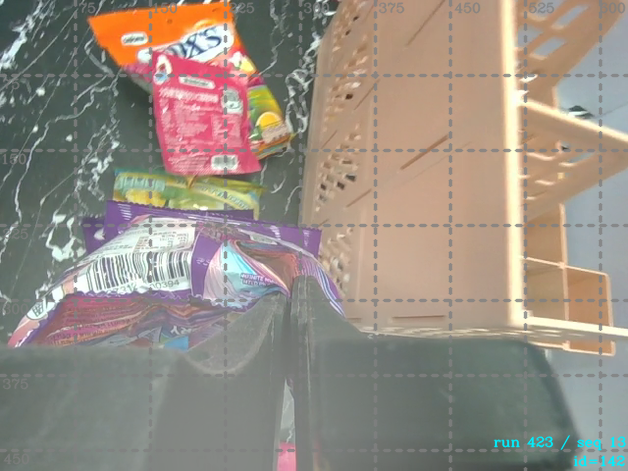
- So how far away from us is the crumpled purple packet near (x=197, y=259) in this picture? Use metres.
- 0.130 m.
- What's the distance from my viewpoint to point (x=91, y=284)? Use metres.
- 0.119 m.
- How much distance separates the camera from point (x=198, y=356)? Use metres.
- 0.071 m.
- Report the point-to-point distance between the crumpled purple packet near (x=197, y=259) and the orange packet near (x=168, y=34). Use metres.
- 0.317 m.
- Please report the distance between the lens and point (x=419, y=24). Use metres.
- 0.211 m.
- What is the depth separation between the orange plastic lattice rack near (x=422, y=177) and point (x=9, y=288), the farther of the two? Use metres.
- 0.121 m.
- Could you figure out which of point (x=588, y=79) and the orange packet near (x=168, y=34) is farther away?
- Point (x=588, y=79).
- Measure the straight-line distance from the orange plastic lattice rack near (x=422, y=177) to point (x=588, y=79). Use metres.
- 0.505 m.
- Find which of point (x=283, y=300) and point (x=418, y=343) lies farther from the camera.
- Point (x=283, y=300).
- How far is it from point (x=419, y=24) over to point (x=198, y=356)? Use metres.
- 0.214 m.
